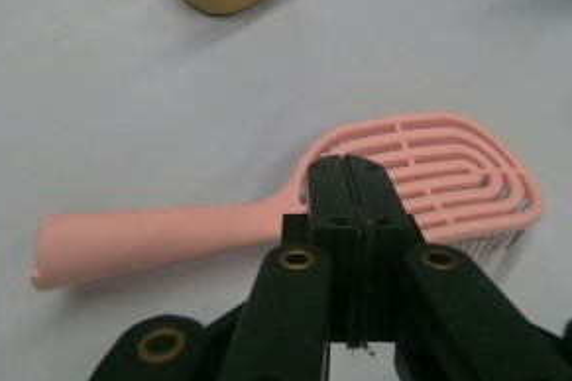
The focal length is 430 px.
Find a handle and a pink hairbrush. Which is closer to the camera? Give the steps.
Handle: at (95, 246), depth ≈ 16.6 cm
Pink hairbrush: at (468, 191), depth ≈ 18.9 cm
Comparison: 16.6 < 18.9
Closer to the camera: handle
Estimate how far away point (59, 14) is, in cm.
29.3
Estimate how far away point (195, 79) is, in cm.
26.6
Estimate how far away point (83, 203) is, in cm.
21.2
